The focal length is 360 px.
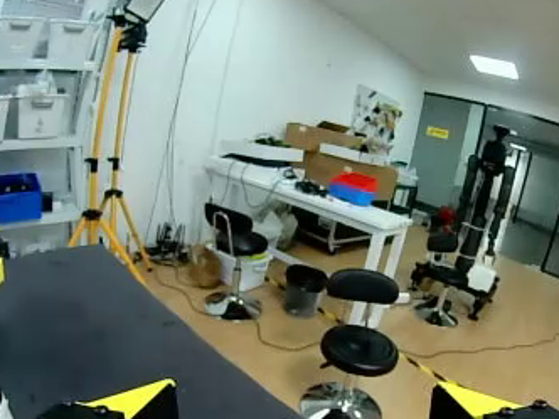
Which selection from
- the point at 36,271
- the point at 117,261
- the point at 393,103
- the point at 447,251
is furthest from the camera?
the point at 393,103

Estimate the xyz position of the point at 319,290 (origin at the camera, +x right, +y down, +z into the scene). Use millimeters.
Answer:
(236, 482, 2077)

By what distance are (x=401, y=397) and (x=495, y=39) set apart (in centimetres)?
323.6

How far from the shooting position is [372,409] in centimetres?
133.3

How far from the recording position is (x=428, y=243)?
7.980ft

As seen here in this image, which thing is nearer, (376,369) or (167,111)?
(376,369)

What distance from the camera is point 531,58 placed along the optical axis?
8.782ft

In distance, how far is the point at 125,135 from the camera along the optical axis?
2.280 meters

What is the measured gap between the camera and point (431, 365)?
175.3 cm

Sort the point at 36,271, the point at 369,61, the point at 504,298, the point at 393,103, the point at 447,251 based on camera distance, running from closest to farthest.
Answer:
the point at 36,271
the point at 447,251
the point at 504,298
the point at 369,61
the point at 393,103

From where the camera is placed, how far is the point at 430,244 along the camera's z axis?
2.426 metres

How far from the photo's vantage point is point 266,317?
2070 mm

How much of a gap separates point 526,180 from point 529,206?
1.174ft

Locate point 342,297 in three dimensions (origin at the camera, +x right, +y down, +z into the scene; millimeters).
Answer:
(254, 350, 1383)

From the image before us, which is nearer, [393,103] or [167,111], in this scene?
[167,111]

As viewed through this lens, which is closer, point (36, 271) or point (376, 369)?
point (36, 271)

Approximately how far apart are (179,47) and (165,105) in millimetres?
441

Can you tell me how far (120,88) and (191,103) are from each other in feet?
1.975

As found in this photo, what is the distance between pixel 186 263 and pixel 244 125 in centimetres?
125.3

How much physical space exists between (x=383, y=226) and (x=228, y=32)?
6.446ft

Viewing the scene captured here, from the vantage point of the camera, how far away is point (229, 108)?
9.279ft

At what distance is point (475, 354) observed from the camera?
188.9 centimetres

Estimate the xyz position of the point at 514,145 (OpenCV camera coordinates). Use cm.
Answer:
(324.2, -104.9, 416.8)
